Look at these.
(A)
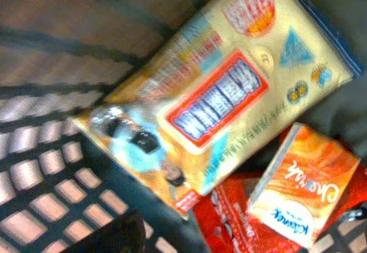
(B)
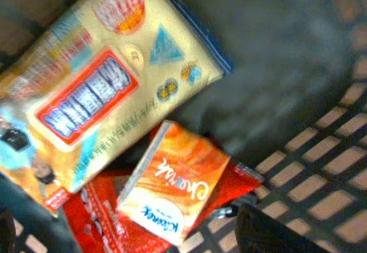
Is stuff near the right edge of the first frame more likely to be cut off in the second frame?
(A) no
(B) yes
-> A
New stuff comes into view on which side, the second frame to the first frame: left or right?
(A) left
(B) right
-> A
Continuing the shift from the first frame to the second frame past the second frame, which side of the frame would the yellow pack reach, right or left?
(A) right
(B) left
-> B
